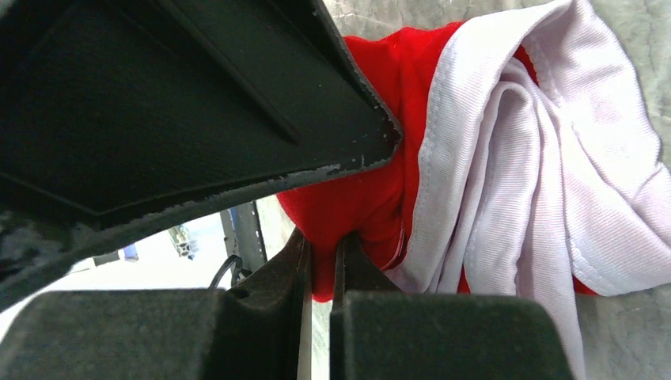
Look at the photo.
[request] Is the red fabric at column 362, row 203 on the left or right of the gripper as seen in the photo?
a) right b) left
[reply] a) right
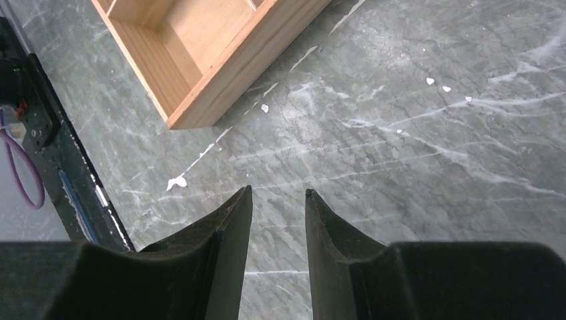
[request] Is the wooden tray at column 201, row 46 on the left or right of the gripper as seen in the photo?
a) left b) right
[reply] a) left
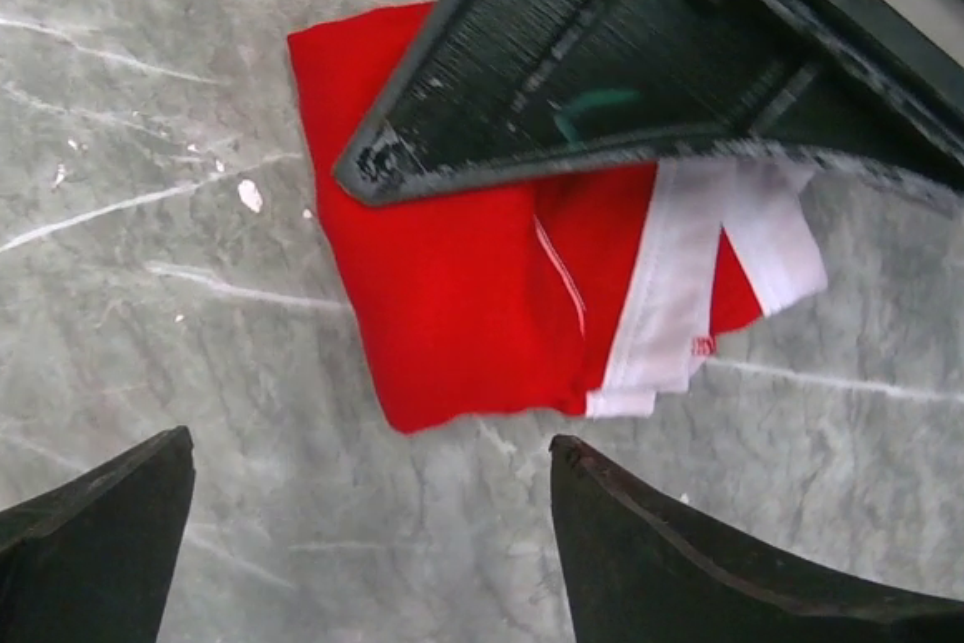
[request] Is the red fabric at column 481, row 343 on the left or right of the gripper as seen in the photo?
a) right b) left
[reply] a) right
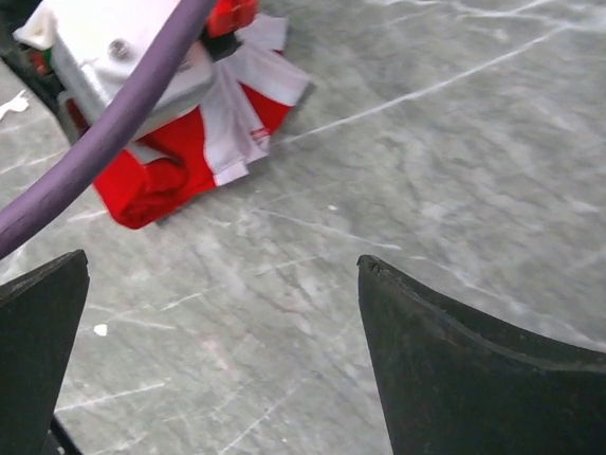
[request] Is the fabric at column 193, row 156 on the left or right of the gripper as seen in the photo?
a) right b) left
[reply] b) left
